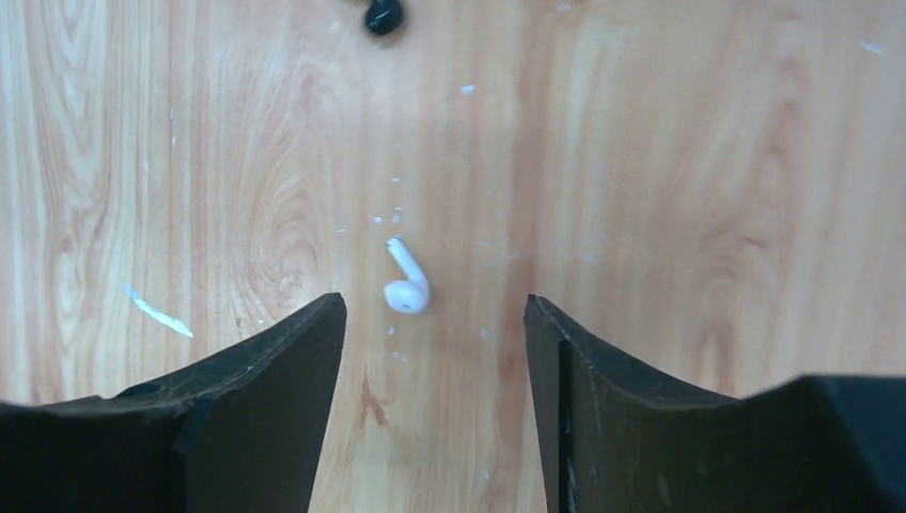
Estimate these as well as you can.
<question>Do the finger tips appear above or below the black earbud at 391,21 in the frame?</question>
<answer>Below.</answer>
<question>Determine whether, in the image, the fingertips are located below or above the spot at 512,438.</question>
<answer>Above.</answer>
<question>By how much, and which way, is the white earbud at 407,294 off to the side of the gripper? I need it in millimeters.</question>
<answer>Left by 12 mm.</answer>
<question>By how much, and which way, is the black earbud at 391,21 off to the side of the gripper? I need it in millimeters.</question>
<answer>Left by 16 mm.</answer>
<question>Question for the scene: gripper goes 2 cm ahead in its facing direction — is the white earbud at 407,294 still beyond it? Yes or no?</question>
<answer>Yes.</answer>
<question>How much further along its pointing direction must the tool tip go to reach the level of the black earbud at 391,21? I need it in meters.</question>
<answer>0.100 m.</answer>
